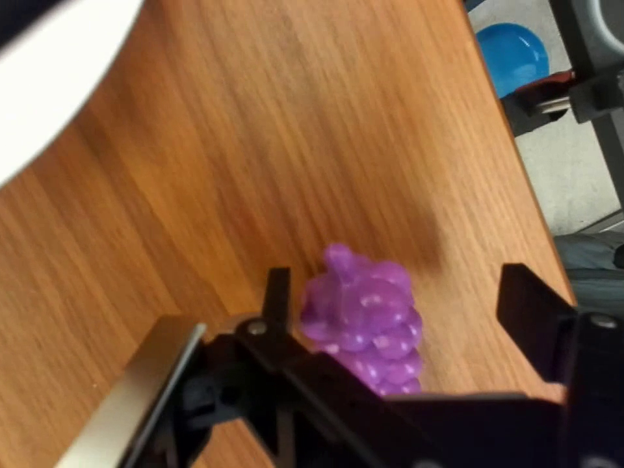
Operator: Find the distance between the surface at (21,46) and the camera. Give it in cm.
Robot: Maybe 10.4 centimetres.
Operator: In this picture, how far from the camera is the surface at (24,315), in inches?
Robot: Close to 7.3 inches.
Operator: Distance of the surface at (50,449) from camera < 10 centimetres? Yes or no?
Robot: No.
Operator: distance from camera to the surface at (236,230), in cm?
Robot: Roughly 18.9 centimetres from the viewpoint.
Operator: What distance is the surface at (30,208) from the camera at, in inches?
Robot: Depth: 7.1 inches.
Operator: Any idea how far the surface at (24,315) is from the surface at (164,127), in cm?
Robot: The distance is about 9.0 centimetres.
